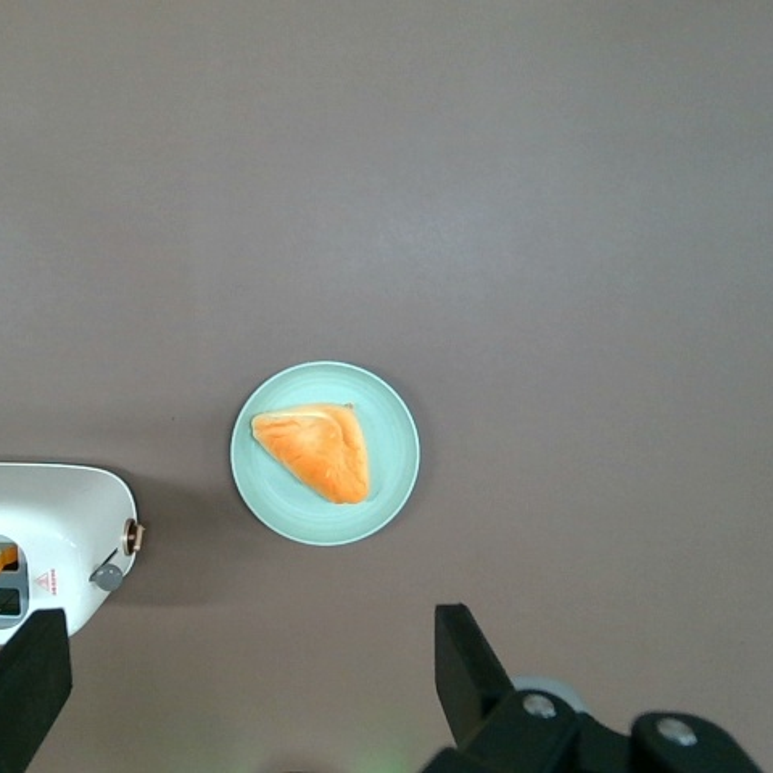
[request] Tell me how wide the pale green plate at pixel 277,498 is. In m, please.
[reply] 0.20 m
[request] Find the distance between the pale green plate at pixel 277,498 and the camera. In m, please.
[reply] 0.68 m
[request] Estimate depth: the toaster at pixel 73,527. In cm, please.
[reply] 55 cm
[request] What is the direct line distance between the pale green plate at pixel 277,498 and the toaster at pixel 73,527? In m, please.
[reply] 0.22 m
